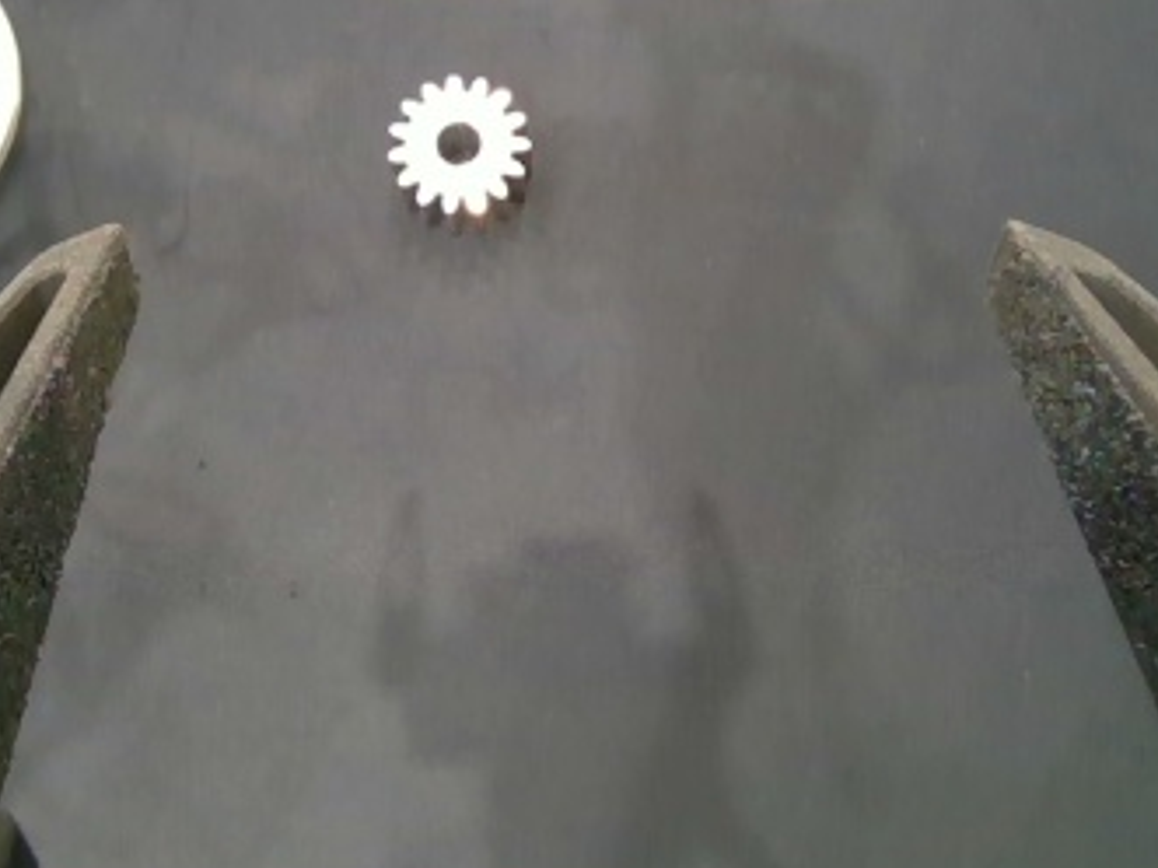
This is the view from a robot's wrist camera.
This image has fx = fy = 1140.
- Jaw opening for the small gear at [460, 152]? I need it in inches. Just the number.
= 1.9
